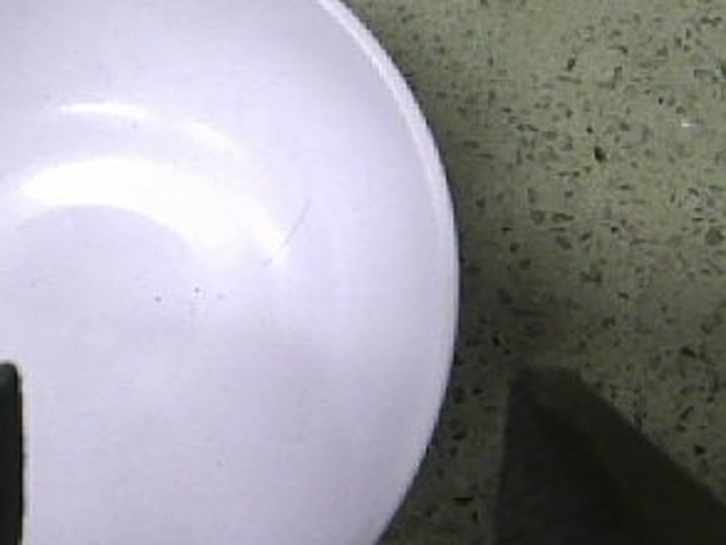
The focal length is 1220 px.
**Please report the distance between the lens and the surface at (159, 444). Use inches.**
9.0 in

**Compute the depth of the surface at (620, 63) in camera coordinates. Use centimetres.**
26.4 cm

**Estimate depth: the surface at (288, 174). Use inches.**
8.9 in

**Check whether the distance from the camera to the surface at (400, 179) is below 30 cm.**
yep

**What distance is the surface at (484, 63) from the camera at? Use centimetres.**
26.3 cm

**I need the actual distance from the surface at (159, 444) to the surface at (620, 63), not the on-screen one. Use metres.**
0.125 m

